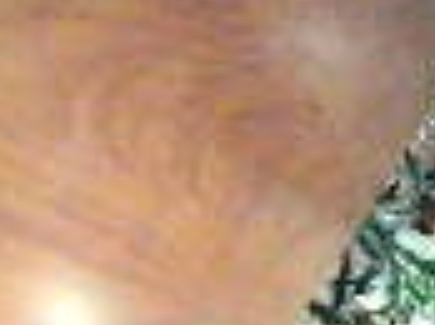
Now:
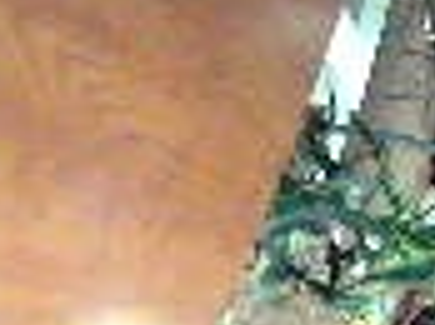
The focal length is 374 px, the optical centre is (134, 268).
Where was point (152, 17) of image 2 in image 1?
out of view
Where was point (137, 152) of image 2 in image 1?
[306, 133]
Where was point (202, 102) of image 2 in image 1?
[369, 94]
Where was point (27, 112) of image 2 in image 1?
[232, 16]
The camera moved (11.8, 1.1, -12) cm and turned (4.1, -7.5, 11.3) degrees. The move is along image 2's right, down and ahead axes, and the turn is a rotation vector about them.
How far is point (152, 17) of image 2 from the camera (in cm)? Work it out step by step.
Same point in image 1: out of view, so can't triangulate
Depth by eye ≈ 28.5 cm
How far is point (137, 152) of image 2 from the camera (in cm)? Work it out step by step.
Same point in image 1: (306, 133)
Lens distortion: too large to triangulate
Depth by eye ≈ 32.9 cm
